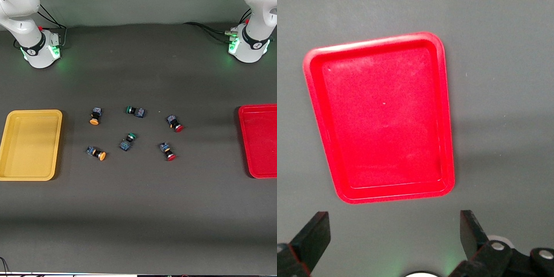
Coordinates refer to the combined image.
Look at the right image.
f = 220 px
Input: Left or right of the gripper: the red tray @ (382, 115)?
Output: left
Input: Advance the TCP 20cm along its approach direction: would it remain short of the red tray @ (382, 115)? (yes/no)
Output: yes
